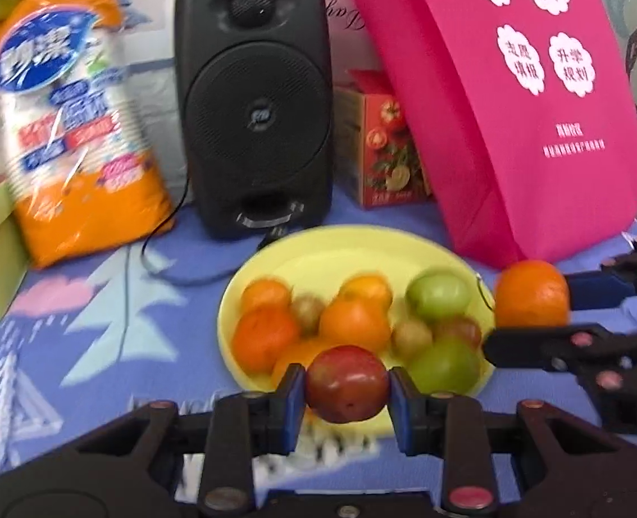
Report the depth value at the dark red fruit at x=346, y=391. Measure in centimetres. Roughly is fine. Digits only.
14
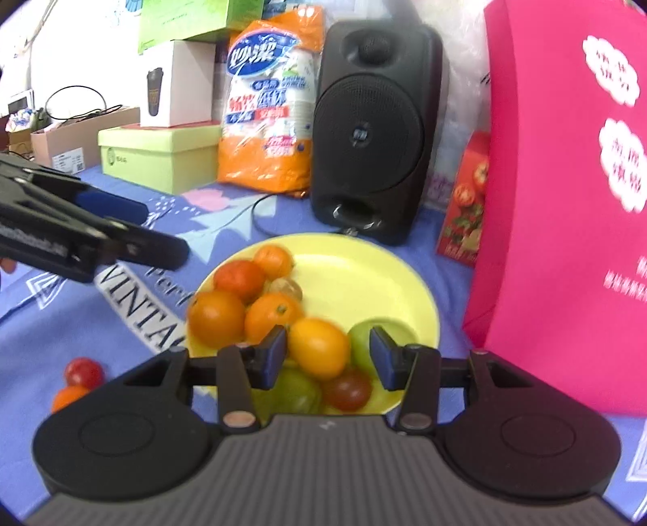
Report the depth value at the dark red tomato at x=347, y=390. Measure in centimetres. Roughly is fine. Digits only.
17
